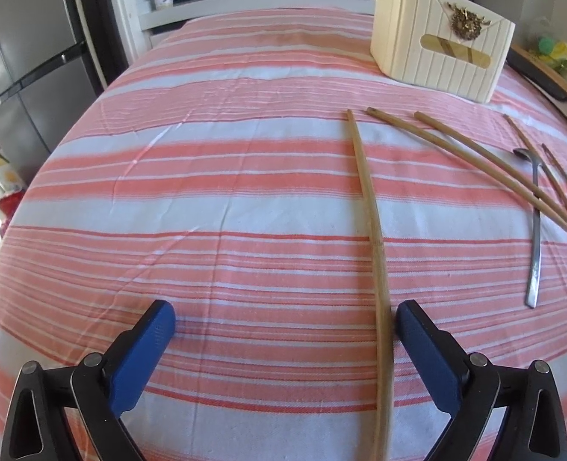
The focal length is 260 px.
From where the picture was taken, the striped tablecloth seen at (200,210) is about 14 centimetres away.
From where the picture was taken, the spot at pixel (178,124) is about 19 centimetres away.
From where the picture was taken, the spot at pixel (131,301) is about 11 centimetres away.
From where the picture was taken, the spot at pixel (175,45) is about 35 centimetres away.
